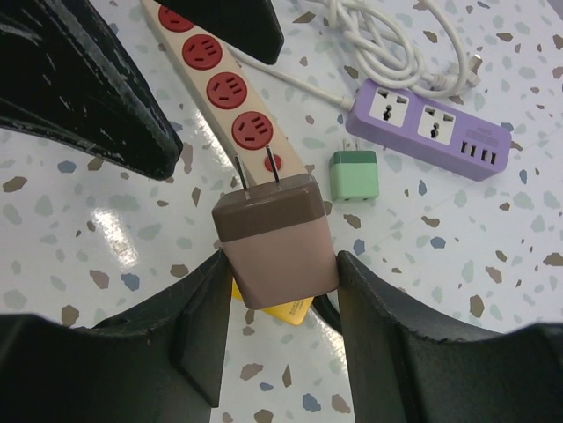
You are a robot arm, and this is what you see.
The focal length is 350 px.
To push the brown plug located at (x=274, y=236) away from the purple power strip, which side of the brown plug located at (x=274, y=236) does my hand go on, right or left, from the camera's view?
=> right
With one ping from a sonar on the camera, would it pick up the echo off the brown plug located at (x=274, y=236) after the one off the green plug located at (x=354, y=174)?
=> no
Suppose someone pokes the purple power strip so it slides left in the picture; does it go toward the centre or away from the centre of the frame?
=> toward the centre
